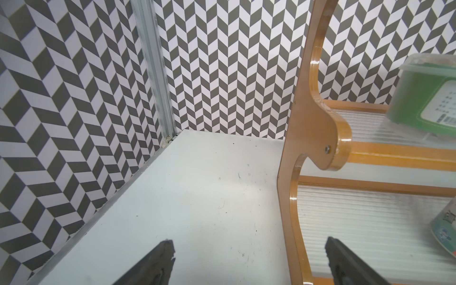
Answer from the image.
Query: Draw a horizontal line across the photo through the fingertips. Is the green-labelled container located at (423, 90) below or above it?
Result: The green-labelled container located at (423, 90) appears above the fingertips in the photo.
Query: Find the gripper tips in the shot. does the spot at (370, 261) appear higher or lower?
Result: In the shot, the spot at (370, 261) appears lower than the gripper tips.
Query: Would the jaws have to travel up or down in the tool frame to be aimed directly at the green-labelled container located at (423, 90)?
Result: In the tool frame, the vertical direction toward the green-labelled container located at (423, 90) is up.
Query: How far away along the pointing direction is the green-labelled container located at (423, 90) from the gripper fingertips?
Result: The approach-axis offset between the TCP and the green-labelled container located at (423, 90) is 0.090 m.
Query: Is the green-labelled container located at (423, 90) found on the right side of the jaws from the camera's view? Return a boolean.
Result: True
